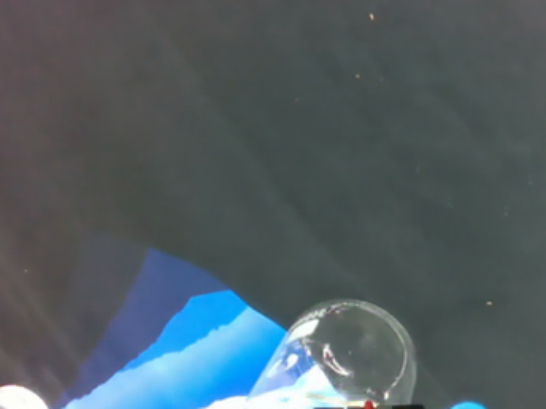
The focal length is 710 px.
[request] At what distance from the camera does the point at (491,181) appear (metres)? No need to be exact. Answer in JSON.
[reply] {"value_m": 0.34}
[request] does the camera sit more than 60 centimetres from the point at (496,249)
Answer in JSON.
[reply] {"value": false}
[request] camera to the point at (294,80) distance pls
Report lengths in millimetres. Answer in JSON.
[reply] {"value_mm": 355}
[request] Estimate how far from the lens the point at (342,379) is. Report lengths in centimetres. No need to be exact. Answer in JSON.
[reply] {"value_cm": 39}
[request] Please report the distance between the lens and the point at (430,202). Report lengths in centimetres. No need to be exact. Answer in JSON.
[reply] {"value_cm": 35}
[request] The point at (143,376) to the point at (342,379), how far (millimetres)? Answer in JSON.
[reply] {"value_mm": 125}
